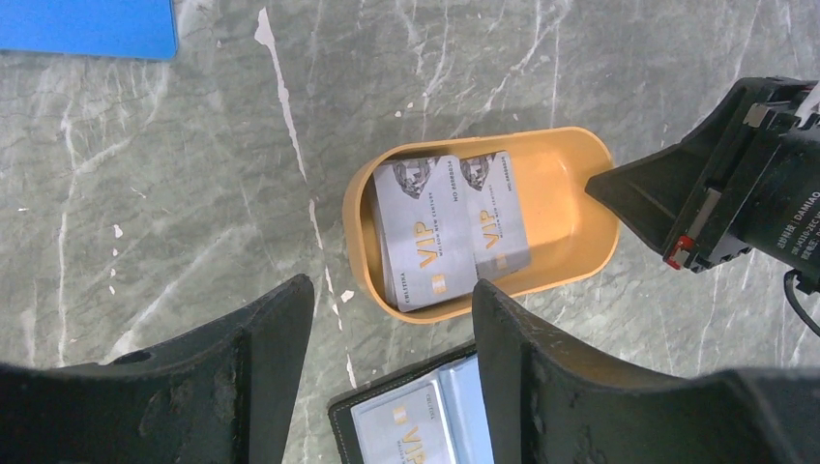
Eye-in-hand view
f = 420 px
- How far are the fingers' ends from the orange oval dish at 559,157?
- 8.7 in
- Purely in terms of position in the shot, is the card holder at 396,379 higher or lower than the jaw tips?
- Lower
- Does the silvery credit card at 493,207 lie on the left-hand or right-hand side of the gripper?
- Right
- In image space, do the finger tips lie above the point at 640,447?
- Yes
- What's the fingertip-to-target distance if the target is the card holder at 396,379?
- 5.8 in
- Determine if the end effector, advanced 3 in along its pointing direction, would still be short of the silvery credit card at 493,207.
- Yes
